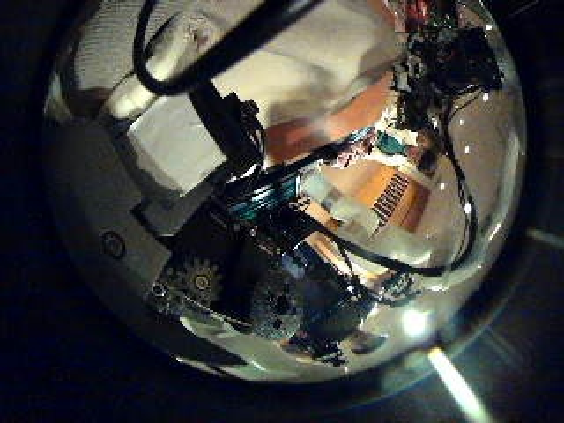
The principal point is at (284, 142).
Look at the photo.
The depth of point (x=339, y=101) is 31.8 cm.
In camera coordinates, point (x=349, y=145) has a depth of 83.2 cm.
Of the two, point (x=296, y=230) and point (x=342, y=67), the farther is point (x=296, y=230).
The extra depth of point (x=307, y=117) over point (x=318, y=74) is 8.9 cm.
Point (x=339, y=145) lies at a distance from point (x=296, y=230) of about 61.4 cm.
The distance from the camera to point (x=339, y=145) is 86.8 cm.
